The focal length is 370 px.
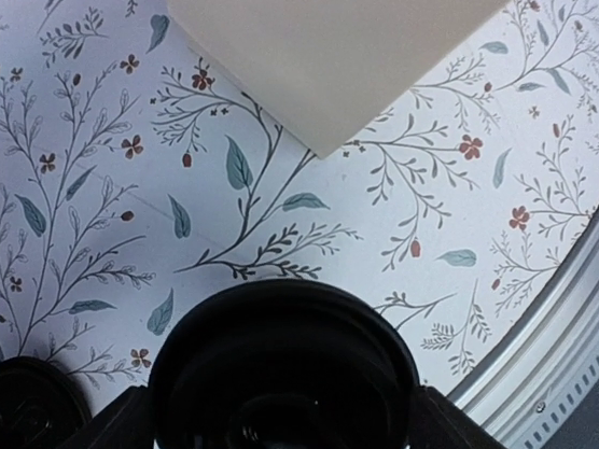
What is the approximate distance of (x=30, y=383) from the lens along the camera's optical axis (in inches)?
6.87

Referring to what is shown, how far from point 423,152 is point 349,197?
0.187 feet

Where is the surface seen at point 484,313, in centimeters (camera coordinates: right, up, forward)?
(12.9, -6.2, 22.9)

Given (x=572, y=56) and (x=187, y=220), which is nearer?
(x=187, y=220)

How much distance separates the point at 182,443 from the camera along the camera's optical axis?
0.093m

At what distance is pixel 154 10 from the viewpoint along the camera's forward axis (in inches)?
7.81

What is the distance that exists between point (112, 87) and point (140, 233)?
94 mm

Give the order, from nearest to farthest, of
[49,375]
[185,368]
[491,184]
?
[185,368] < [49,375] < [491,184]

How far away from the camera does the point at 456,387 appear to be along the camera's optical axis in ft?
0.755

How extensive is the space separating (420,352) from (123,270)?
0.197 metres

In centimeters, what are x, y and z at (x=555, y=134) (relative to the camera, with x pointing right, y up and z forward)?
(19.7, 6.9, 23.0)

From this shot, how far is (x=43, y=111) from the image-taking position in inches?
7.63

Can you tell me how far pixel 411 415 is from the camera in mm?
96

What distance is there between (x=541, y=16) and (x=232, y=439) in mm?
349

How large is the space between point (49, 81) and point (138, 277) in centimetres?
14.7

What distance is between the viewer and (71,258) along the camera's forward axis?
0.658ft

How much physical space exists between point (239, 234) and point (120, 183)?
0.080 m

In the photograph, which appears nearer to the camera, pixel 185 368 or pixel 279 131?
pixel 185 368

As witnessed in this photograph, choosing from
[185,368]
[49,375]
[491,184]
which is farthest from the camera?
[491,184]

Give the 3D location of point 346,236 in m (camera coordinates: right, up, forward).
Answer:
(0.028, -0.007, 0.217)

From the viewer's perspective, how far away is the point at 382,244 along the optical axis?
21.9cm

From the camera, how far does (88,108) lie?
0.648ft

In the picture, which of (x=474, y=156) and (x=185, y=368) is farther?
(x=474, y=156)
